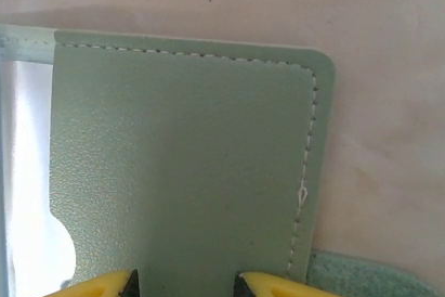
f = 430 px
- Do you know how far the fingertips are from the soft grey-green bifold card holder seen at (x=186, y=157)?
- About 3.0 cm from the soft grey-green bifold card holder seen at (x=186, y=157).
